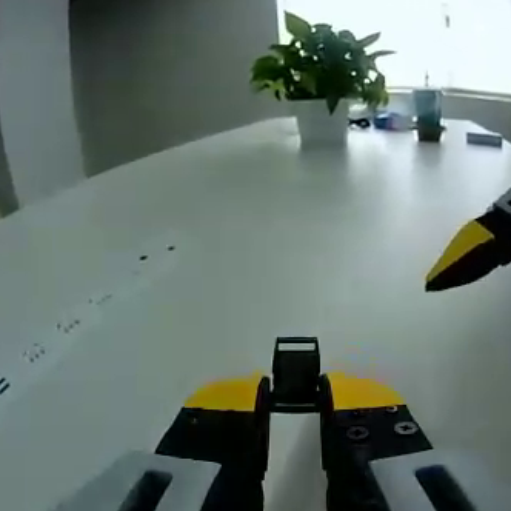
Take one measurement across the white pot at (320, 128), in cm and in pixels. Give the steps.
Actual size ~ 12.6 cm
Opposite edges: (299, 124), (347, 124)
Size in the image = 347 - 299 = 48 px
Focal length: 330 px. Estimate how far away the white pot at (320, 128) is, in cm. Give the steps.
Depth = focal length * actual size / size in the image = 330 * 12.6 / 48 = 86.6 cm
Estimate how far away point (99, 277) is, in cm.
29.5
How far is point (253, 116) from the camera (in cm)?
236.7
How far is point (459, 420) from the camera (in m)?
0.13
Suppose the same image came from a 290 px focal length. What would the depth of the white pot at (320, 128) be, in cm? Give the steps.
Depth = focal length * actual size / size in the image = 290 * 12.6 / 48 = 76.1 cm
